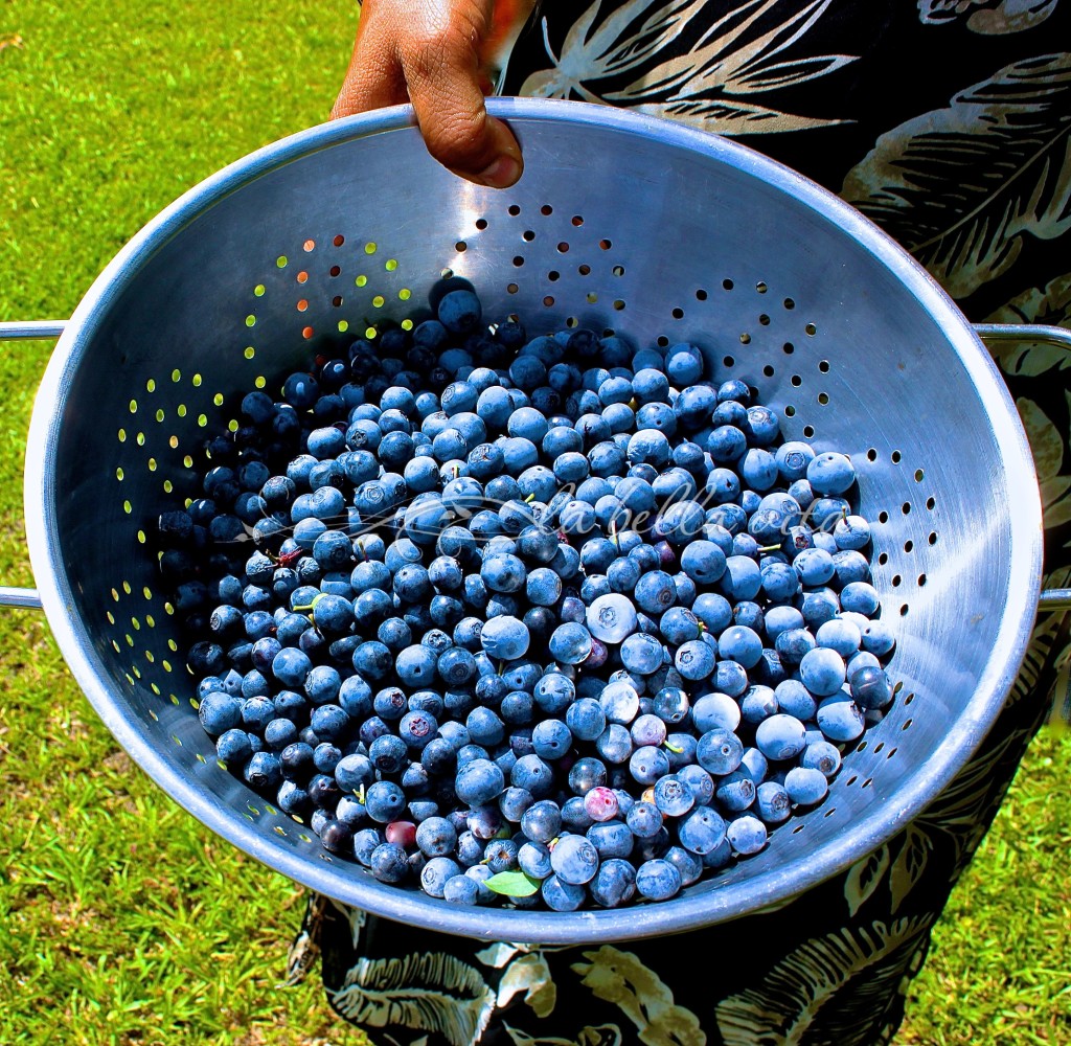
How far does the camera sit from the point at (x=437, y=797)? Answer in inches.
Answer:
16.2 in
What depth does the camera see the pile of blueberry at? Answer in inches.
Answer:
16.9 in
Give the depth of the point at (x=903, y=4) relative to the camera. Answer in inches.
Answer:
15.8 in
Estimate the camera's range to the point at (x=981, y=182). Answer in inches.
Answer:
16.7 in
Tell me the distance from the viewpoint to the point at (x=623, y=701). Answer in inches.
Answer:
16.1 in
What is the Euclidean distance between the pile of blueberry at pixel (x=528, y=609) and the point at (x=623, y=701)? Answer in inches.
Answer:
1.6 in
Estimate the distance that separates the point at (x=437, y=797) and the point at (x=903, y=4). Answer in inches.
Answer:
10.1 in
